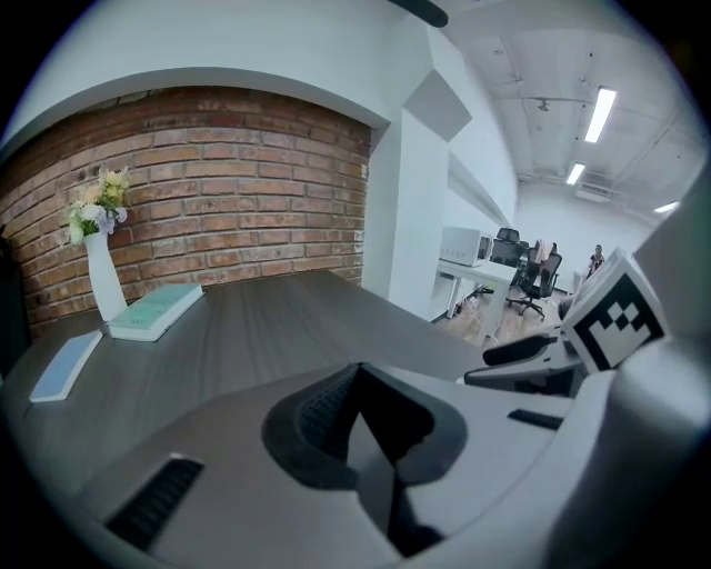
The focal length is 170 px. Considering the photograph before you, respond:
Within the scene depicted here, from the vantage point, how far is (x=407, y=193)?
57.8cm

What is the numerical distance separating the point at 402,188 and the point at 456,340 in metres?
0.54

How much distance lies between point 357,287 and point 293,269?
253 mm

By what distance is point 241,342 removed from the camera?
24.0 cm

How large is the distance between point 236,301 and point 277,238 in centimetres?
25.6

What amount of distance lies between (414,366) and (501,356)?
4.69 inches

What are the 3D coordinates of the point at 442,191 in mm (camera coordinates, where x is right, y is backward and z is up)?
(424, -702, 458)

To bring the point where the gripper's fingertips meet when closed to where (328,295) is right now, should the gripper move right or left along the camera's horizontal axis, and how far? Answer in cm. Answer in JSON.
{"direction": "left", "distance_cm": 8.1}

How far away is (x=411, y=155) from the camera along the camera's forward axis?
53.0cm

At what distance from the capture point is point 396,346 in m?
0.27

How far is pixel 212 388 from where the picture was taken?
15.2 centimetres

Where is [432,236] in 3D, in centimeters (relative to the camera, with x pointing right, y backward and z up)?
(37.4, -75.4, 24.1)

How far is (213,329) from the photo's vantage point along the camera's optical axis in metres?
0.26

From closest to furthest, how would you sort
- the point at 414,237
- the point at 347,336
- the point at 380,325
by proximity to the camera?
1. the point at 347,336
2. the point at 380,325
3. the point at 414,237

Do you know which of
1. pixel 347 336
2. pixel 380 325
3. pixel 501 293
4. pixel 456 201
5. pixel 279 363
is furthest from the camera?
pixel 456 201

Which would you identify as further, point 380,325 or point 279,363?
point 380,325

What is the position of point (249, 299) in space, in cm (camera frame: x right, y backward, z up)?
(-26.6, -38.2, -3.5)

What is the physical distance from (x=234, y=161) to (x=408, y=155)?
587 millimetres

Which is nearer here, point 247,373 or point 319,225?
point 247,373

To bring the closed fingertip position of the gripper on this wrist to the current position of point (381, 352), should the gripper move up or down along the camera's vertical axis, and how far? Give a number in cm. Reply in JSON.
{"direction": "down", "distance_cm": 5.3}

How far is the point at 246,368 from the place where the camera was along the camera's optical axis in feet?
0.64

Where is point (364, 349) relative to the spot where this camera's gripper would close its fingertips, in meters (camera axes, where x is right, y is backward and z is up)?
(0.007, -0.149, -0.049)

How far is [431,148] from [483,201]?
1.53 meters

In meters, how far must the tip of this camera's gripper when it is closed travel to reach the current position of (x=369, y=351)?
0.15

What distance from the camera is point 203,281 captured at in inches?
16.27

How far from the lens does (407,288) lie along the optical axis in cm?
76.1

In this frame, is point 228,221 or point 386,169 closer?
point 228,221
